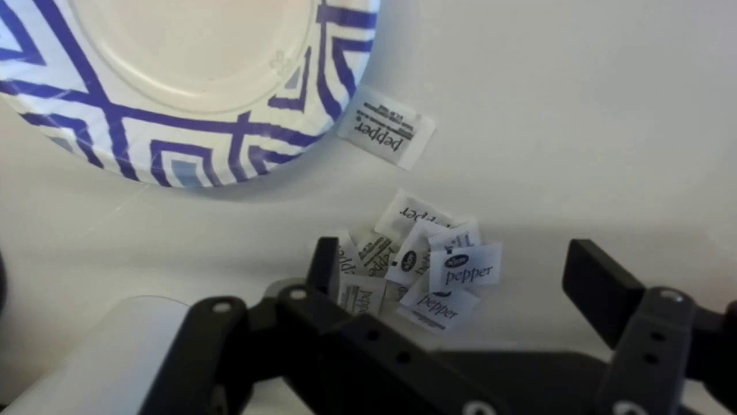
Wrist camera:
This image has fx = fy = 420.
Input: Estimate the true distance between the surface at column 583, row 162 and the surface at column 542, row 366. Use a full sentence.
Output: From the surface at column 583, row 162 to the surface at column 542, row 366 it is 5.1 inches.
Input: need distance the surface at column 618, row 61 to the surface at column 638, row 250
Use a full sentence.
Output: In the real scene, the surface at column 618, row 61 and the surface at column 638, row 250 are separated by 3.7 inches, point to point.
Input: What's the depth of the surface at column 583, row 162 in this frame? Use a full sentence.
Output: The surface at column 583, row 162 appears at a camera distance of 7.5 inches.
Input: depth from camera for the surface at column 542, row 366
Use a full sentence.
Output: The surface at column 542, row 366 sits 3.6 inches from the camera.
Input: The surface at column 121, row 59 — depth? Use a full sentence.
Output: From the lens, the surface at column 121, row 59 is about 7.0 inches away.
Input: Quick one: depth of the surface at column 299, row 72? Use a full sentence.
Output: Seen from the camera, the surface at column 299, row 72 lies at a depth of 6.6 inches.
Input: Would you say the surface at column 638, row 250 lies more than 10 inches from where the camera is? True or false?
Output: false
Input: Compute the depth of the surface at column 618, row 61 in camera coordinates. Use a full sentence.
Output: The picture puts the surface at column 618, row 61 at a depth of 6.7 inches.
